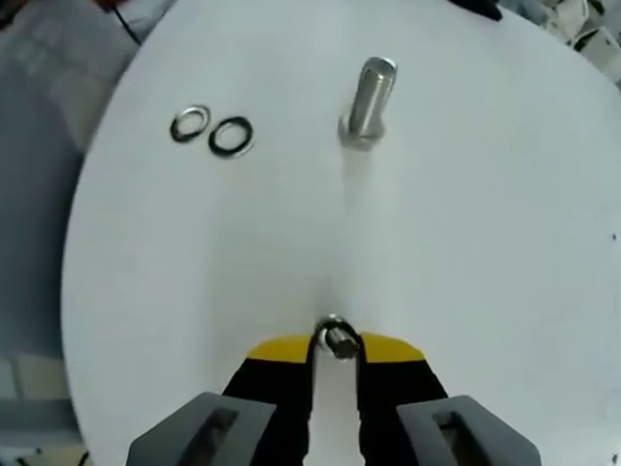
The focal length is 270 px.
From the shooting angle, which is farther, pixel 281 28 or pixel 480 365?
pixel 281 28

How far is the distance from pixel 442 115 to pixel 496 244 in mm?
113

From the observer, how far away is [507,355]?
0.140 meters

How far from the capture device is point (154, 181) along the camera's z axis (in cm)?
16.7

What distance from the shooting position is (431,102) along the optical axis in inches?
7.44

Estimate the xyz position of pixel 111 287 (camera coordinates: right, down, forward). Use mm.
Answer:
(-141, 40, 148)

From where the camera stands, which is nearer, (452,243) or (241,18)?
(452,243)

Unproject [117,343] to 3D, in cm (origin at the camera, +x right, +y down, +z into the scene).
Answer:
(-13.4, 7.8, 13.8)

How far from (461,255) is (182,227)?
7.26 inches

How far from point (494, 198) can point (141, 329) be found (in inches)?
10.55

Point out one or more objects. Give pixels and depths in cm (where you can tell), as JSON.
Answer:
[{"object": "large bolt", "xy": [368, 100], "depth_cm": 13.5}, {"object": "small bolt", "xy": [339, 340]}]

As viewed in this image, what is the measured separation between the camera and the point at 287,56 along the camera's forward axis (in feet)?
0.650

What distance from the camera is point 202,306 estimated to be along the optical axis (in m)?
0.148

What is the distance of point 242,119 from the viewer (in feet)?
0.586

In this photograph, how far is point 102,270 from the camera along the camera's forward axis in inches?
5.91

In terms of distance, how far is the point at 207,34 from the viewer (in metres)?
0.209

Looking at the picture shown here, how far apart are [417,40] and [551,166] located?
0.632 ft
